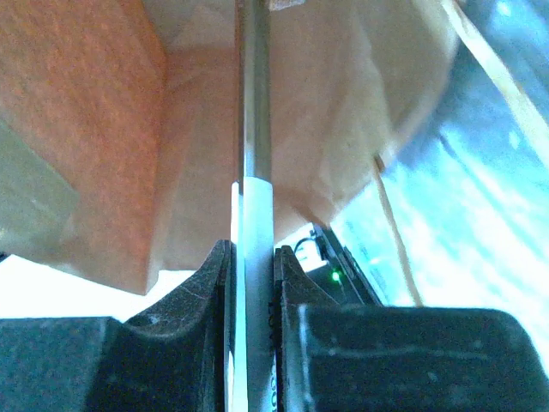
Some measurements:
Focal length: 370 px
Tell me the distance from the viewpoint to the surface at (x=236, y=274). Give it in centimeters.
11.3
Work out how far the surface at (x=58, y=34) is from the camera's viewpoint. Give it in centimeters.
21.1
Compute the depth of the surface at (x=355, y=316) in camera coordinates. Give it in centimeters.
3.4
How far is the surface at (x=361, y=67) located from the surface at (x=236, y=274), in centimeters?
13.1
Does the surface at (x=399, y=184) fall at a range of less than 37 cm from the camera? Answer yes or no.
Yes.
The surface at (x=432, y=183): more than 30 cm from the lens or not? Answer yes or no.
No.
